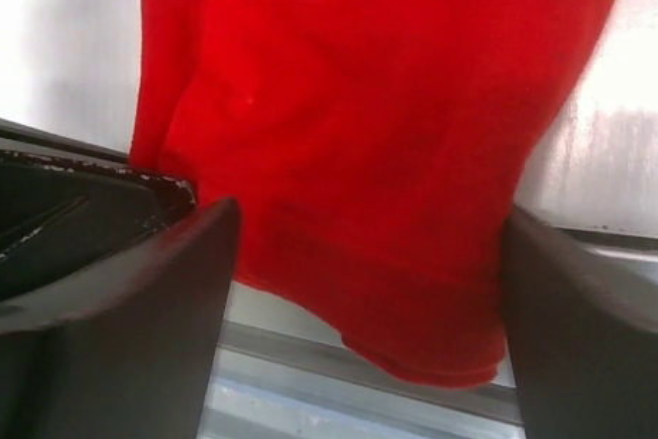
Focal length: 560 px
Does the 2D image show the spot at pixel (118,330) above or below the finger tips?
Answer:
Below
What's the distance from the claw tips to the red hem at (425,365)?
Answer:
Around 48 millimeters
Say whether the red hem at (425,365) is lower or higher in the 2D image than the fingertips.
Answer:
Lower
